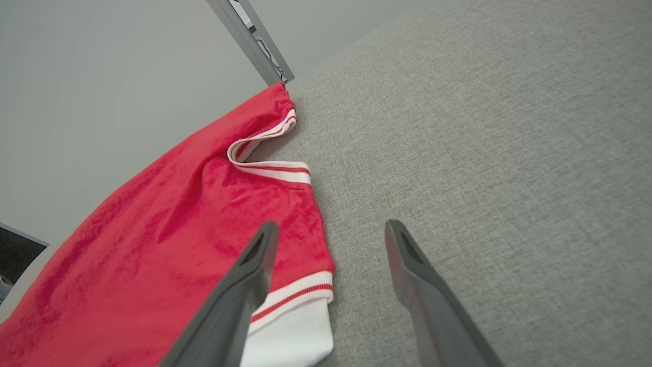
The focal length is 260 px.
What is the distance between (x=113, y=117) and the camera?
0.633m

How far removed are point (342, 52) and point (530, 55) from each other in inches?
8.41

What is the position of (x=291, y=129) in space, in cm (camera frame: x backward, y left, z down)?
(-24.1, 3.1, -4.8)

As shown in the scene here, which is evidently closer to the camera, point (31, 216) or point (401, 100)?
point (401, 100)

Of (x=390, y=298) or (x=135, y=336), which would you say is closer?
(x=390, y=298)

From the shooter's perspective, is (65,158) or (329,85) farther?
(65,158)

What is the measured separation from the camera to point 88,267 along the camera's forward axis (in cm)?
23.7

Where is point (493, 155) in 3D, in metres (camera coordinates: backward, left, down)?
(-0.144, -0.092, -0.016)

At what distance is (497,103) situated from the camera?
16.6 cm

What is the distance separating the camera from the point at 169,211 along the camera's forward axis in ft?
0.756

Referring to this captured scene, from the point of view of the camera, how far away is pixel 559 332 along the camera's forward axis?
88mm

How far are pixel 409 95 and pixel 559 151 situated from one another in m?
0.109

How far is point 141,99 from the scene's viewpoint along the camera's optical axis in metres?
0.618

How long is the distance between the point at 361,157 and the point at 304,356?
126 mm

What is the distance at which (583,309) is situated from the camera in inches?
3.50

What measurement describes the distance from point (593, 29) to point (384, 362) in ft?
0.802

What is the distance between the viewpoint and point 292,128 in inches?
9.46

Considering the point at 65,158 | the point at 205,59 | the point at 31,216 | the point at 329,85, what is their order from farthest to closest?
the point at 31,216
the point at 65,158
the point at 205,59
the point at 329,85

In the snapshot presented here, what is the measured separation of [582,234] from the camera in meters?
0.103

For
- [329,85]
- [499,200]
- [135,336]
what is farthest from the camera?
[329,85]

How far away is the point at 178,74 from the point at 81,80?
0.205 meters

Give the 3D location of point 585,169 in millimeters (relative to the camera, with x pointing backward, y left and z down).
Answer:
(-118, -121, -7)

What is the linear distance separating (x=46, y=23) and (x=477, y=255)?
790 millimetres
